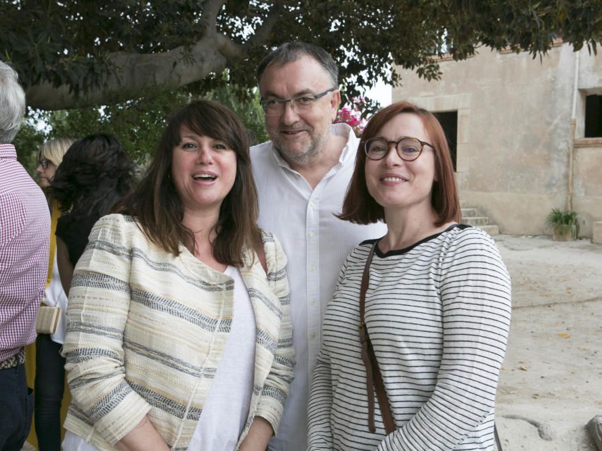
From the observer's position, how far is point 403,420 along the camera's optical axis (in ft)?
5.72

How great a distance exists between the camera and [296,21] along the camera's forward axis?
26.7ft

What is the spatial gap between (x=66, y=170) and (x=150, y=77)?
2.99 metres

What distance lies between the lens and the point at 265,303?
2.10 metres

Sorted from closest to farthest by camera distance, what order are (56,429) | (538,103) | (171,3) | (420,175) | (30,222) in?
(420,175) → (30,222) → (56,429) → (171,3) → (538,103)

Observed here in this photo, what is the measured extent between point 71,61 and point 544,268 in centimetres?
949

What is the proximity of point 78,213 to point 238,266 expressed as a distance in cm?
162

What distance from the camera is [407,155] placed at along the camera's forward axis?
192 cm

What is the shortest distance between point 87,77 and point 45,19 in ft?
2.32

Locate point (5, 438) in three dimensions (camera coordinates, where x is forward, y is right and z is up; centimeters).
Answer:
(227, -106, -76)

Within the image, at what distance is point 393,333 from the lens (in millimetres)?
1737

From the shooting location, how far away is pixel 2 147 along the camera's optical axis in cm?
227

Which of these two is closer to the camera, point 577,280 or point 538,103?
point 577,280

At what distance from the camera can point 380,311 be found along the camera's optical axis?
1785 millimetres

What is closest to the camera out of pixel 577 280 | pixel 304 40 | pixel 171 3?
pixel 171 3

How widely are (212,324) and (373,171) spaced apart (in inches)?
27.2

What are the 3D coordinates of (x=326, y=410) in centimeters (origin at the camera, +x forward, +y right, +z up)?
(201, 8, -59)

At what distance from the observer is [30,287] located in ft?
7.70

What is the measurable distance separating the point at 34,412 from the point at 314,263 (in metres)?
2.07

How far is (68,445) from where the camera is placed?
1962 millimetres

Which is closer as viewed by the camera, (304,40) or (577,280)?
(304,40)

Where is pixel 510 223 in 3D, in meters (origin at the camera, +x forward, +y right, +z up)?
(15.98, 5.29, 0.05)

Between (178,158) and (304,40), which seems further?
(304,40)
